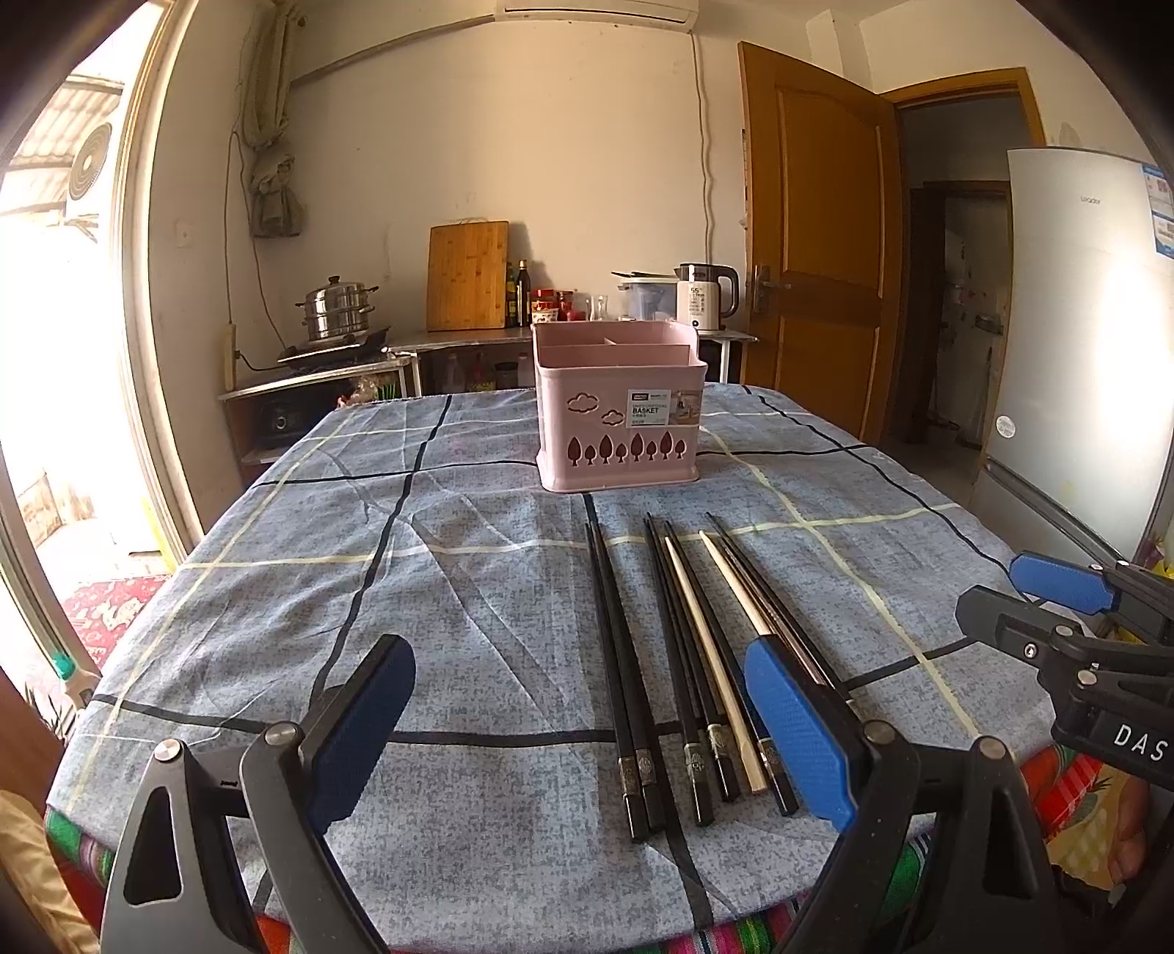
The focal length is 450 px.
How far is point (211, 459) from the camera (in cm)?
111.6
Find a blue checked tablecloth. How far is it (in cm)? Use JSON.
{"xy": [294, 588], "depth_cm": 26.6}
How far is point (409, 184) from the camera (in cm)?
132.3
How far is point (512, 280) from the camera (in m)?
1.537
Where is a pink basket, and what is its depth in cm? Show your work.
Location: (617, 412)
Edge pixels: (537, 408), (702, 402)
Span in pixels = sqrt((702 - 537)^2 + (408 - 402)^2) = 165 px
Physical span: about 14.3 cm
Distance from the camera = focal length * physical span / span in pixels = 450 * 14.3 / 165 = 39.0 cm
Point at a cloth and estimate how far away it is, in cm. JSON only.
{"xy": [441, 558], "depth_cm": 29.8}
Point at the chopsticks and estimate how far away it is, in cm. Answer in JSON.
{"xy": [690, 646], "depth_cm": 22.7}
